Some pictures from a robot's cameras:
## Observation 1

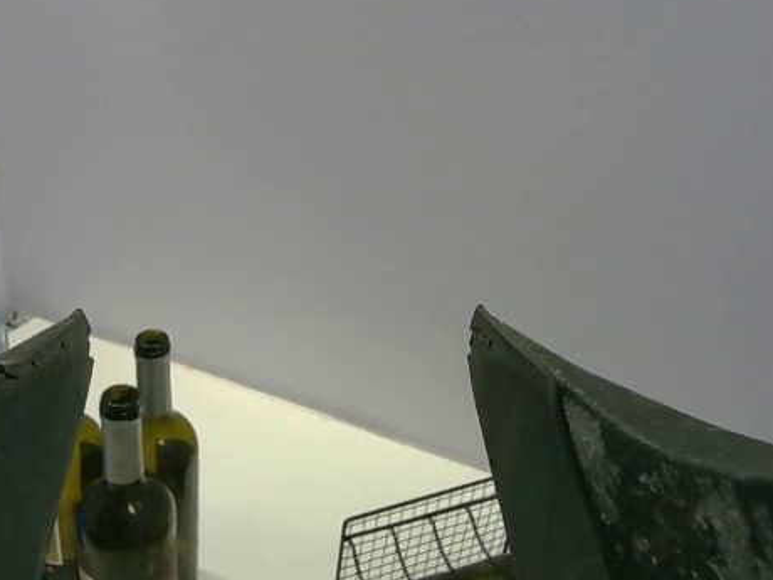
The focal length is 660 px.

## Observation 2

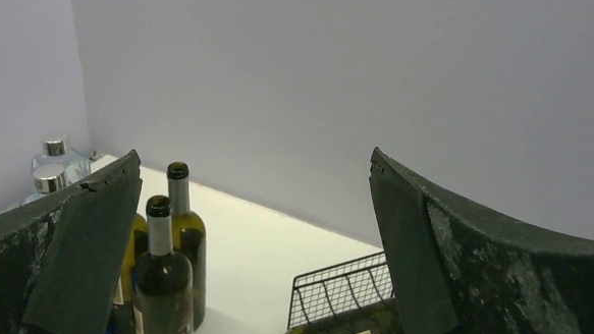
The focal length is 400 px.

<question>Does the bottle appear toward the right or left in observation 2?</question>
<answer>left</answer>
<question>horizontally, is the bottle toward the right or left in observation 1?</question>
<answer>left</answer>
